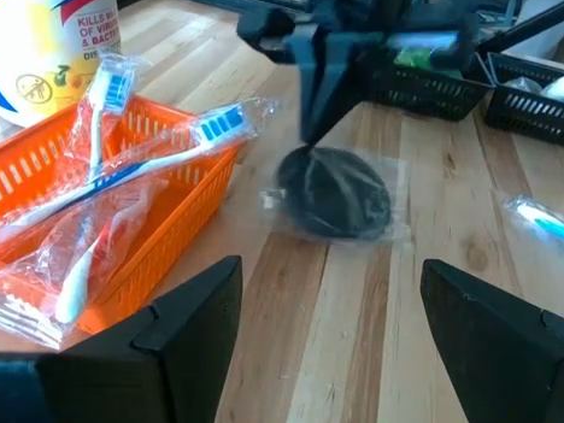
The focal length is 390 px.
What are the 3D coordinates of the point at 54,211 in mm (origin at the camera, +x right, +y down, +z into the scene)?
(-121, 0, 211)

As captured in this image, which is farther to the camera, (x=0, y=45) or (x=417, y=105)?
(x=417, y=105)

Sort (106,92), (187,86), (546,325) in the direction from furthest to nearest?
1. (187,86)
2. (106,92)
3. (546,325)

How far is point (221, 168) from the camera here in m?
0.237

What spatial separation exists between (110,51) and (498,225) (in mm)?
349

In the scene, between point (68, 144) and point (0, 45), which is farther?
point (0, 45)

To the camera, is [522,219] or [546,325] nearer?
[546,325]

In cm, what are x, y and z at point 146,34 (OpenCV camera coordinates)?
(-17.4, -22.8, 50.7)

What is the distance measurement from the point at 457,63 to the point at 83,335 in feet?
0.911

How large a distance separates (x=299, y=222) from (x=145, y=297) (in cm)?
11.7

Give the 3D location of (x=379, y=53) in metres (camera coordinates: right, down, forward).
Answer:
(0.068, -0.110, 0.270)

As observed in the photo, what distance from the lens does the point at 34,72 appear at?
29.1 centimetres

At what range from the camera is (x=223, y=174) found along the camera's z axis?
0.252 meters

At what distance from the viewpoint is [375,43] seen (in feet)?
0.866

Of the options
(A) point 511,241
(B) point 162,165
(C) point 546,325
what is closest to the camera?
(C) point 546,325

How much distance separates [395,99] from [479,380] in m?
0.417

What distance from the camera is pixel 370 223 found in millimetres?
294

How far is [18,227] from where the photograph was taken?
7.99 inches

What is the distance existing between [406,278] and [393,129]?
0.682 ft

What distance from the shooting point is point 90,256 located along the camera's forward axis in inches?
6.67

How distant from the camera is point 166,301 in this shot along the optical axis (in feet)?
0.255

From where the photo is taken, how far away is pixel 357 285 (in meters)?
0.256

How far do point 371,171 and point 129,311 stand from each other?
219 mm
